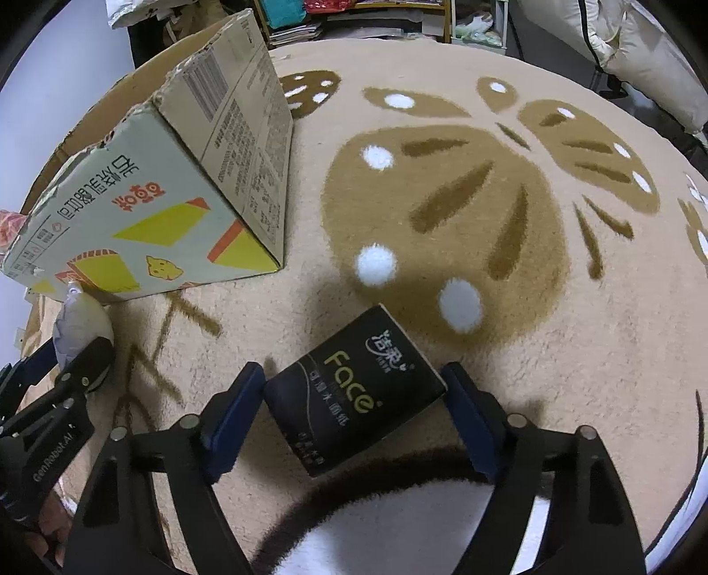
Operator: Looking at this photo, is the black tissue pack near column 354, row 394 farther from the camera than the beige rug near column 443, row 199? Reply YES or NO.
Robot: NO
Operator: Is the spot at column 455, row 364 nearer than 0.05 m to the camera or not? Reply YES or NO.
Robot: NO
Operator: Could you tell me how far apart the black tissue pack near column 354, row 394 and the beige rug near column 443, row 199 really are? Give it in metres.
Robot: 0.117
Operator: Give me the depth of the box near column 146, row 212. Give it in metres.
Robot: 0.080
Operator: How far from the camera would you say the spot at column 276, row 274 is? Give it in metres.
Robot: 0.144
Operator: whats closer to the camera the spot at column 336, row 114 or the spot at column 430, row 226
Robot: spot at column 430, row 226
